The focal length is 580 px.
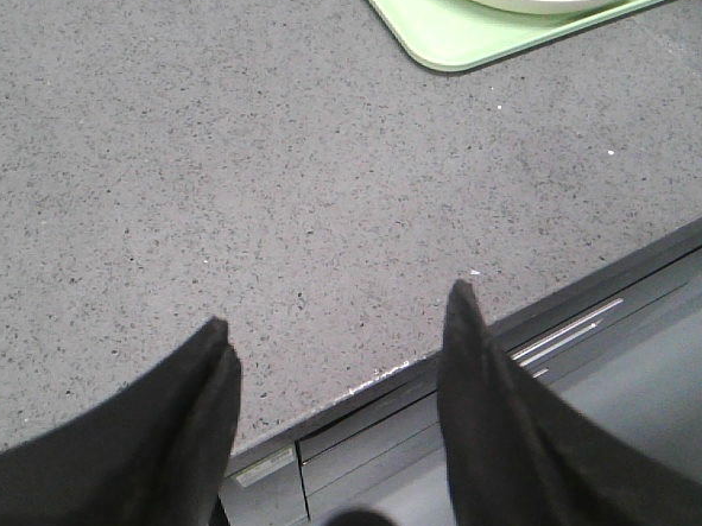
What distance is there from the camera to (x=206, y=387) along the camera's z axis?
9.9 cm

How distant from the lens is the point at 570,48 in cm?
43.8

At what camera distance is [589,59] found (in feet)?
1.420

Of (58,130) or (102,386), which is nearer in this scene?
(102,386)

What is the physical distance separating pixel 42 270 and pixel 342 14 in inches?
11.16

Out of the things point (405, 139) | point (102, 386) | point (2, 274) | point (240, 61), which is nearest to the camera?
point (102, 386)

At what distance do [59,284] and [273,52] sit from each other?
0.220m

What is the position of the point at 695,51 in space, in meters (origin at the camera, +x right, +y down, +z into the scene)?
(0.263, -0.162, 0.441)

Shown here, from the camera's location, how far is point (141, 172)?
1.217ft

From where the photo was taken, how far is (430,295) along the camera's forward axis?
337 mm

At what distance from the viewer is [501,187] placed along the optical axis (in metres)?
0.375

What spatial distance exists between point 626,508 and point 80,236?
0.343 m

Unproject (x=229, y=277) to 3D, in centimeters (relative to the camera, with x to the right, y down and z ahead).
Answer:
(-7.0, 0.8, 33.8)

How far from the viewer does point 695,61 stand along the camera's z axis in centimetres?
43.6

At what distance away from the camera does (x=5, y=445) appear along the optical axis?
29.1 cm

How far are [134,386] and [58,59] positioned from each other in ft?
1.331

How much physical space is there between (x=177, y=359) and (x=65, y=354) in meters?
0.250

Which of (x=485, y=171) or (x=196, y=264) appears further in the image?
(x=485, y=171)

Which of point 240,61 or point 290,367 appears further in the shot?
point 240,61

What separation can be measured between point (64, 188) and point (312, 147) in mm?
157

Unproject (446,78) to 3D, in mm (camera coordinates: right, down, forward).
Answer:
(69, -134, 419)

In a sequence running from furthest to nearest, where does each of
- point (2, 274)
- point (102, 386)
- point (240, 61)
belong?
point (240, 61) > point (2, 274) > point (102, 386)

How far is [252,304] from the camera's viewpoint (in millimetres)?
331
